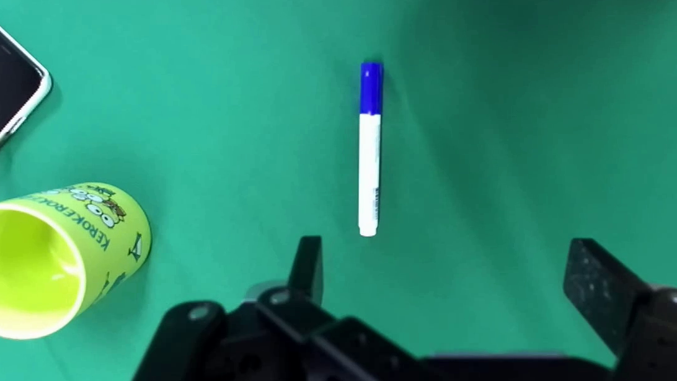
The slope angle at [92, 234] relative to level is 90 degrees.
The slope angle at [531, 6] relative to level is 0 degrees.
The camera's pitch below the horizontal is 80 degrees.
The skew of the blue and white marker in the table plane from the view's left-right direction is 89 degrees.
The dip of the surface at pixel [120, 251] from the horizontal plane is 89 degrees.
